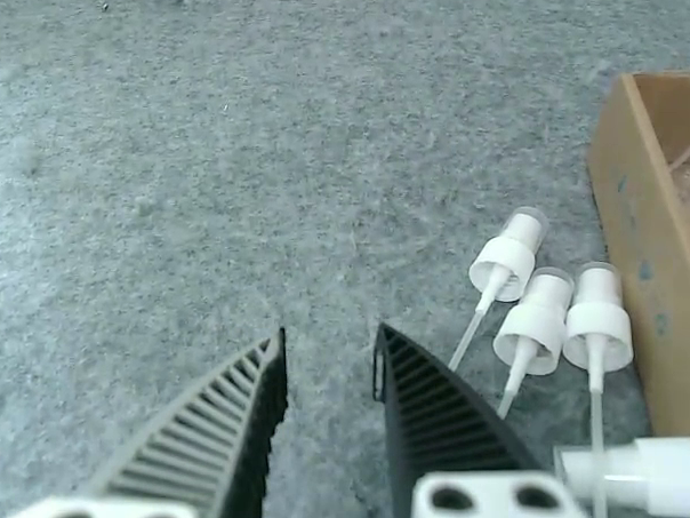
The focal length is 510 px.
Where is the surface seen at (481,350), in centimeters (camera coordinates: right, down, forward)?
(5.1, 3.4, 19.2)

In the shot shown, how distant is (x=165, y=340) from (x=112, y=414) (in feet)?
0.105

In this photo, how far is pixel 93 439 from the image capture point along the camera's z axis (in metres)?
0.183

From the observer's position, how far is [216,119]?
0.899ft

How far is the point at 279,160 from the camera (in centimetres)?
25.4

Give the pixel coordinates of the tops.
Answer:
(538, 312)

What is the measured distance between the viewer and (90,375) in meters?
0.197

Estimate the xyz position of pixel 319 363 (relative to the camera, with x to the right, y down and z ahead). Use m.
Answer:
(-0.010, 0.039, 0.194)

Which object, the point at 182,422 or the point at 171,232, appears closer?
the point at 182,422

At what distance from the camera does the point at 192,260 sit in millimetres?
224

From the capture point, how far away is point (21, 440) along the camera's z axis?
0.185m

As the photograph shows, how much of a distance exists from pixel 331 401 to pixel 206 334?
0.189ft

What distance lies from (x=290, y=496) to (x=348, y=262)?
0.305 feet

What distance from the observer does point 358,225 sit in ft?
0.750

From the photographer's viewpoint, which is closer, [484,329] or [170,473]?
[170,473]

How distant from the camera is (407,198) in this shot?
0.773 ft

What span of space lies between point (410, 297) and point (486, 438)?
0.117 meters
